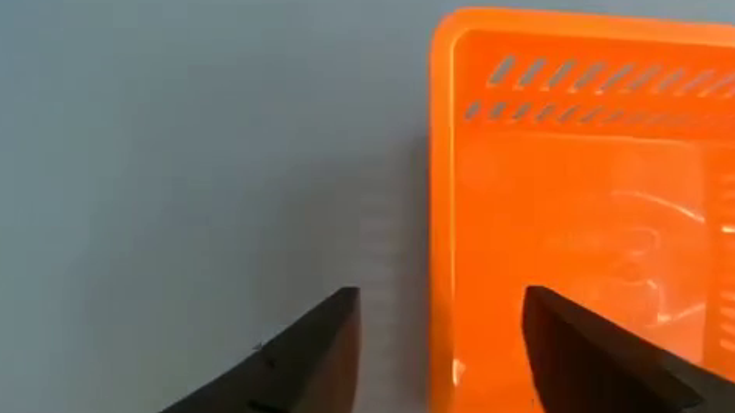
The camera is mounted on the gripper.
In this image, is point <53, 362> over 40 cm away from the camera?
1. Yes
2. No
2
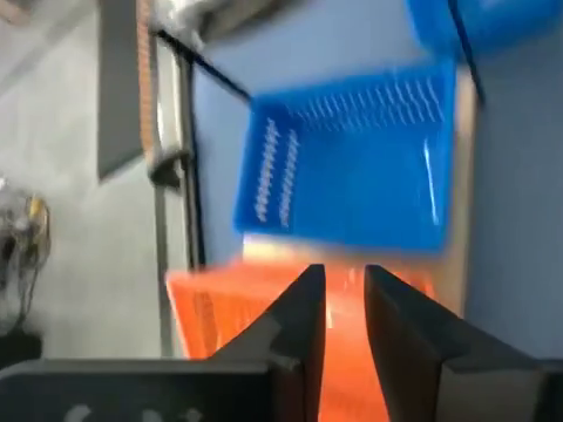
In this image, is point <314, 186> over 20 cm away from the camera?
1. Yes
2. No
1
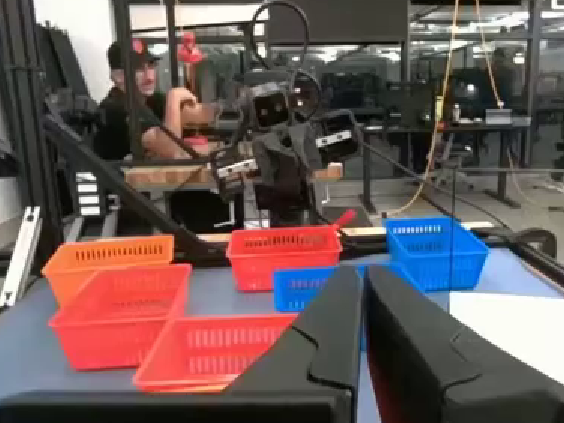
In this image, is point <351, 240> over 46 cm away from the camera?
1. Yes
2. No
1
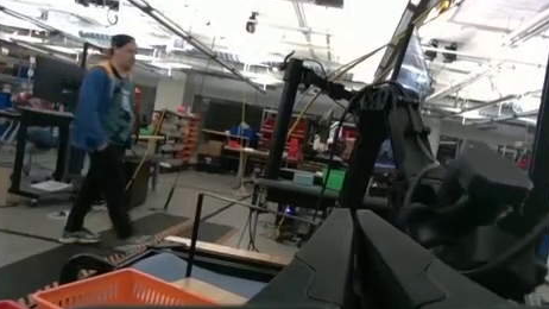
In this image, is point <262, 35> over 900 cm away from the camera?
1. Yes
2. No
2
